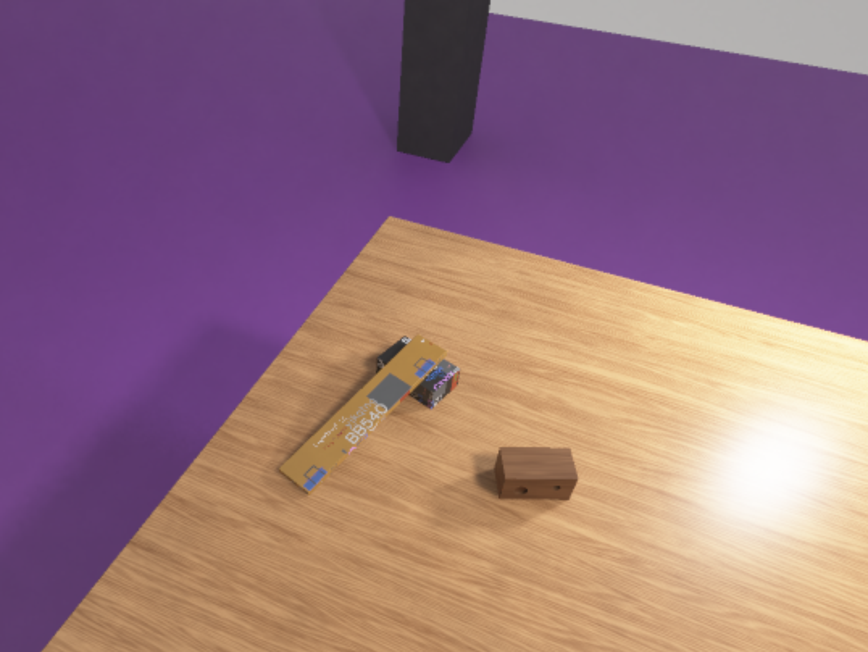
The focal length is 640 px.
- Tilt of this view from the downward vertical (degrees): 49
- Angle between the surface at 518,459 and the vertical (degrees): 90
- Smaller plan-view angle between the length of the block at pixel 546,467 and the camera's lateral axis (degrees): 4
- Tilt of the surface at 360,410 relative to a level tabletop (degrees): 9
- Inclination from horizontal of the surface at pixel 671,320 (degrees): 0
